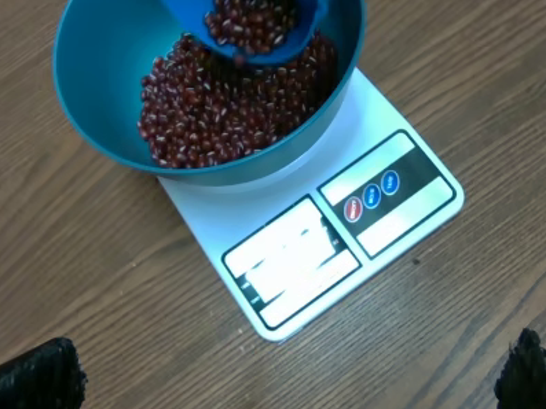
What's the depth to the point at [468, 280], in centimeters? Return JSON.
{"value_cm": 26.2}

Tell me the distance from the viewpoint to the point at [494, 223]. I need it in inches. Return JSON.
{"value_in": 10.6}

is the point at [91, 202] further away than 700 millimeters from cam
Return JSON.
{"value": false}

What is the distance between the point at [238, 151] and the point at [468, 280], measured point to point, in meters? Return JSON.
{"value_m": 0.157}

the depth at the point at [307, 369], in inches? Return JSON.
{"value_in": 10.4}

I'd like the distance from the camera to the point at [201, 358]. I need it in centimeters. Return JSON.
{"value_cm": 27.8}

